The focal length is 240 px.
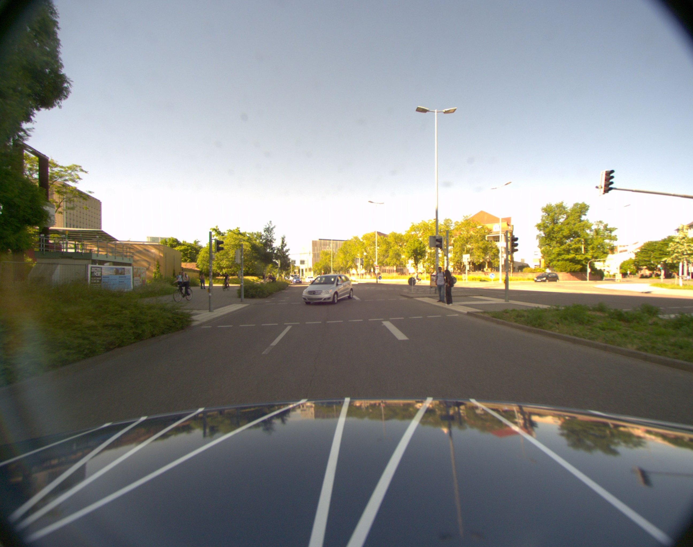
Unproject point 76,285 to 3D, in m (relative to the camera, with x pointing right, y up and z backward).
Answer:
(-13.55, -0.49, -12.15)

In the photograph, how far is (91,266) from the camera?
14.1 m

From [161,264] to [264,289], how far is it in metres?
27.9

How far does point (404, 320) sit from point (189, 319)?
687 centimetres

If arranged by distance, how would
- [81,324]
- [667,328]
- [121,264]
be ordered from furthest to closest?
[121,264]
[667,328]
[81,324]

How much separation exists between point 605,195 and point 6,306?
2623cm

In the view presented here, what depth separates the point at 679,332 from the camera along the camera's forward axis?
546cm

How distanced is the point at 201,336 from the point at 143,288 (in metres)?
15.5

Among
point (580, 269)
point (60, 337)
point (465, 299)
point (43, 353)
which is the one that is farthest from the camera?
point (580, 269)

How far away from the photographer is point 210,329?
7.97 m

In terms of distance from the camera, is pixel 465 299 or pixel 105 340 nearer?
pixel 105 340

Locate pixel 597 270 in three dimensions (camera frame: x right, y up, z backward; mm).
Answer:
(67980, 1457, -66374)

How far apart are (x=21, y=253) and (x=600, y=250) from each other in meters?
111

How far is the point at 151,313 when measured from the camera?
6.17 m

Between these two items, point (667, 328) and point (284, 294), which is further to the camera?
point (284, 294)

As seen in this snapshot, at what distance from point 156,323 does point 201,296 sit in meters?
12.6

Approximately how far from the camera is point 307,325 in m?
8.13

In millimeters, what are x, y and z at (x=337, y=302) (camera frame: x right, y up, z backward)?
(-589, -1430, -13195)

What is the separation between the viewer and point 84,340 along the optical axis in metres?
4.52

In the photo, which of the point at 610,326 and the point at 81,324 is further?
the point at 610,326

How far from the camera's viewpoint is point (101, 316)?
5.36 metres

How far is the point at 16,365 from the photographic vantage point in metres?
3.48

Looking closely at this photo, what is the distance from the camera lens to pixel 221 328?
8150 mm
